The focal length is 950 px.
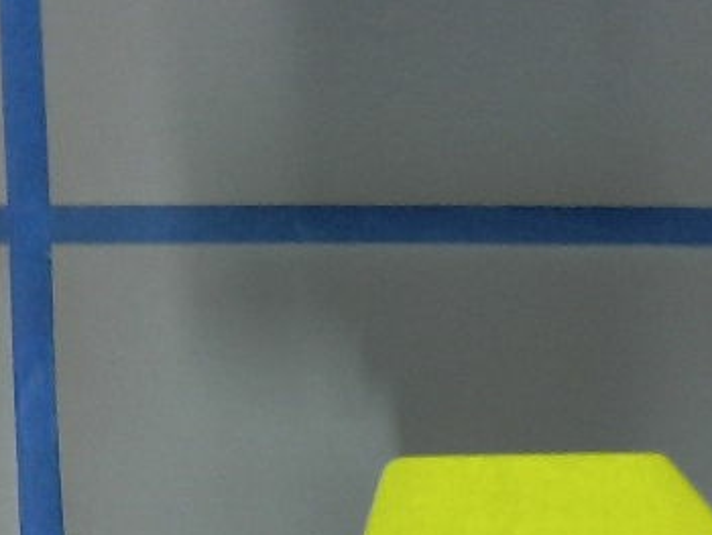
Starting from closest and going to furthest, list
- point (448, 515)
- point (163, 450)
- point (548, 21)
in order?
point (448, 515) → point (548, 21) → point (163, 450)

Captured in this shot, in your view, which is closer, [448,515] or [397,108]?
[448,515]

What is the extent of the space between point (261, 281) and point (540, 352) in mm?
75

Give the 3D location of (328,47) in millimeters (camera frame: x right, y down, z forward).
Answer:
(-7, -55, 245)

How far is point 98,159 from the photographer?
0.832 ft

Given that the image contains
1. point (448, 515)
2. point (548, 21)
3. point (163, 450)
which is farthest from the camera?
point (163, 450)

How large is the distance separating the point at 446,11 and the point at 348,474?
124 mm

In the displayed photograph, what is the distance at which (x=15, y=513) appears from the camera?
0.871 ft

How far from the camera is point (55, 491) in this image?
264mm

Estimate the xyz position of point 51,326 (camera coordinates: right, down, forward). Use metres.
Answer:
(-0.079, 0.016, 0.259)

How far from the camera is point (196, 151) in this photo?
251 mm

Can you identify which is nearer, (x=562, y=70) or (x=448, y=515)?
(x=448, y=515)

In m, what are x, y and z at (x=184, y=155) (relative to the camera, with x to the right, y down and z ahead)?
(-0.044, -0.028, 0.251)

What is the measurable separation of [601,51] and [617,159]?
0.027m

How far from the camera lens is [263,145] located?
249 millimetres

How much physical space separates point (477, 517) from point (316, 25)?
0.152m

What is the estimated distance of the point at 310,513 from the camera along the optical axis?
0.258 m

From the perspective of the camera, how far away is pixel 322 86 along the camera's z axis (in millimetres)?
246

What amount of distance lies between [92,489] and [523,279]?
0.129 meters

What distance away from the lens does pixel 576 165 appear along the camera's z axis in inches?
9.51

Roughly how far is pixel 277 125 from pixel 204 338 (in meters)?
0.059

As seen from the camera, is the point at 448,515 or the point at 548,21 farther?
the point at 548,21

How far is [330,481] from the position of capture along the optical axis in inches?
10.09
